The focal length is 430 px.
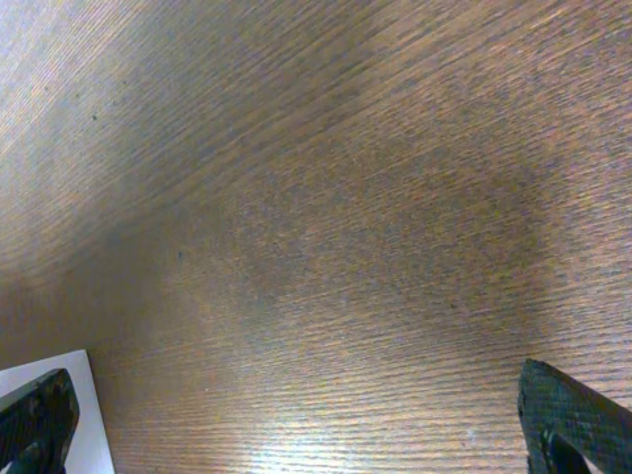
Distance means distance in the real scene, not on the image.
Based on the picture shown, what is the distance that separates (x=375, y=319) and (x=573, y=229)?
0.064 m

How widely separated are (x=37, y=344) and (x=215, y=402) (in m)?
0.170

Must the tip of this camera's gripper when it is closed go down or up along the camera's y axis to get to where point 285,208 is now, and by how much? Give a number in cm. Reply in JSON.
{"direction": "up", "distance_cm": 4.6}

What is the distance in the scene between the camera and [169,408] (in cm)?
20.8

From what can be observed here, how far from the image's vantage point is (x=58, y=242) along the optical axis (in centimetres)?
25.6

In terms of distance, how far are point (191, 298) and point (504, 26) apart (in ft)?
0.522

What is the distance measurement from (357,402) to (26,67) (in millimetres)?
294

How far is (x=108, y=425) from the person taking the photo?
0.237 m

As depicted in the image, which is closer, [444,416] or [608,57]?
[608,57]

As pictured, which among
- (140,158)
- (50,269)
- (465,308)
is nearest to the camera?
(465,308)

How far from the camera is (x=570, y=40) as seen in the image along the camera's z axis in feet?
0.386

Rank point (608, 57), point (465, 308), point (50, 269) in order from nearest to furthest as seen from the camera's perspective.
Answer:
point (608, 57) < point (465, 308) < point (50, 269)

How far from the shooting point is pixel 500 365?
13.0 centimetres

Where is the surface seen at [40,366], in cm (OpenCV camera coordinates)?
(-15.3, 7.2, 22.3)

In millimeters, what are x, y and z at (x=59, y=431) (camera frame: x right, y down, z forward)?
(-49, 37, 77)

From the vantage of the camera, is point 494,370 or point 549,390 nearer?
point 549,390

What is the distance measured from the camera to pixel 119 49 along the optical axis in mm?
217

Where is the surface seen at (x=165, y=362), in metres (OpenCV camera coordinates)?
(-0.076, 0.063, 0.208)

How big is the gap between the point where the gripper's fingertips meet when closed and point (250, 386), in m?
0.092

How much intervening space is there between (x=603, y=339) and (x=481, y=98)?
7.3 centimetres

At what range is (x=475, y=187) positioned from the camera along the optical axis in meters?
0.131

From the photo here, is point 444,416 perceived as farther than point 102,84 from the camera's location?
No

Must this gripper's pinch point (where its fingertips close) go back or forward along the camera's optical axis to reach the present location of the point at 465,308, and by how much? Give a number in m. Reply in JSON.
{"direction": "forward", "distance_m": 0.040}

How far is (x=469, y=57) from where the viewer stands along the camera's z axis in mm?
130

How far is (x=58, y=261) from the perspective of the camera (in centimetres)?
25.7

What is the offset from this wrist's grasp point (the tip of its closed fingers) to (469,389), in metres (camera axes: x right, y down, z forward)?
(0.055, 0.012, 0.040)

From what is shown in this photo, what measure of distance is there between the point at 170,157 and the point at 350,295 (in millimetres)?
110
